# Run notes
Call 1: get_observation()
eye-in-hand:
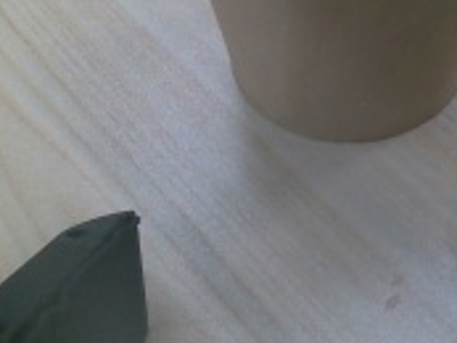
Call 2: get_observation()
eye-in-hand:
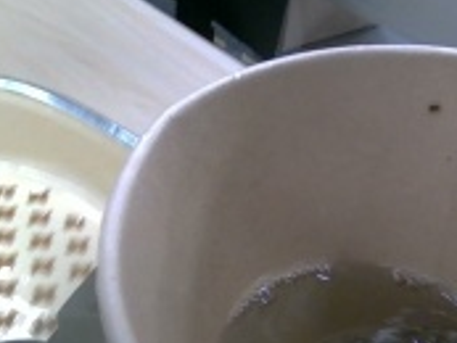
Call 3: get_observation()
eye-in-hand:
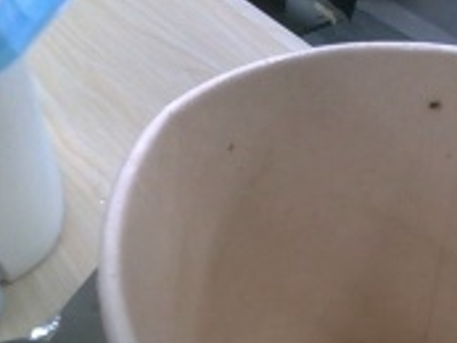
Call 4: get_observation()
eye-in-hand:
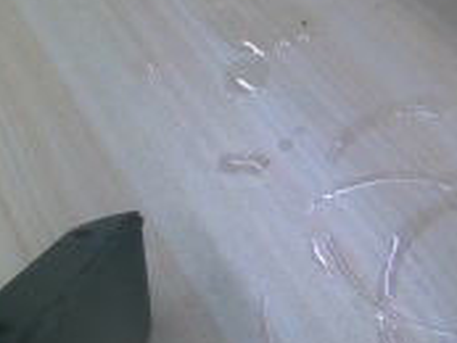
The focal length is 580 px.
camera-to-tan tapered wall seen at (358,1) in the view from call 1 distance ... 3 inches
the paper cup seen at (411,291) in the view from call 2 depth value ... 6 inches
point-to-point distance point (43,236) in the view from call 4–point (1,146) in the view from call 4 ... 1 inch
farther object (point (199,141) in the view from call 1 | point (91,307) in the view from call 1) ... point (199,141) in the view from call 1
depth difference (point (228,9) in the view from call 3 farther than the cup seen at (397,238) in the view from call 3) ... 18 inches
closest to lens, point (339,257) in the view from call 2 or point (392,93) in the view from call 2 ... point (392,93) in the view from call 2
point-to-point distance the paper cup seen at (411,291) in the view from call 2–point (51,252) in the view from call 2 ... 4 inches
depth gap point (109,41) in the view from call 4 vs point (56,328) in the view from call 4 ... 3 inches
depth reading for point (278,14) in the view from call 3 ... 73 inches
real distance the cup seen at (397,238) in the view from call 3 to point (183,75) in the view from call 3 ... 16 inches
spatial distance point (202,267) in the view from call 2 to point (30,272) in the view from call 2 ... 4 inches
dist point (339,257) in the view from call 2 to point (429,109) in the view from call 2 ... 2 inches
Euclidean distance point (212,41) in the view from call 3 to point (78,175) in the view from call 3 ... 8 inches
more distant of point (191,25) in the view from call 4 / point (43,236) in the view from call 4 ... point (191,25) in the view from call 4
